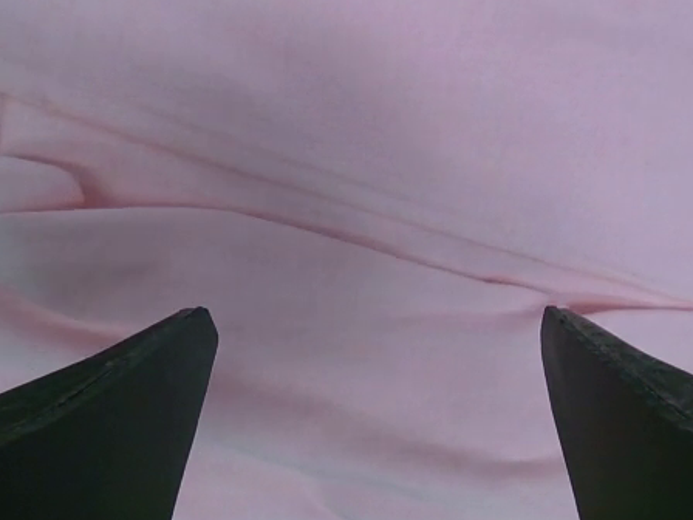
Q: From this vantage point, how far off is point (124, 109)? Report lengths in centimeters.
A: Approximately 16.6 centimeters.
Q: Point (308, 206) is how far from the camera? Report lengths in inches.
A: I'd say 7.3 inches.
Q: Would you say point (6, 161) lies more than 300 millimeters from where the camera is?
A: no
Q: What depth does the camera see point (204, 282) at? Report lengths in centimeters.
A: Roughly 18.6 centimeters from the viewpoint.
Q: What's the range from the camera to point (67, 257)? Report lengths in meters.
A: I'd estimate 0.175 meters.
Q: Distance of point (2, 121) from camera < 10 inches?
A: yes
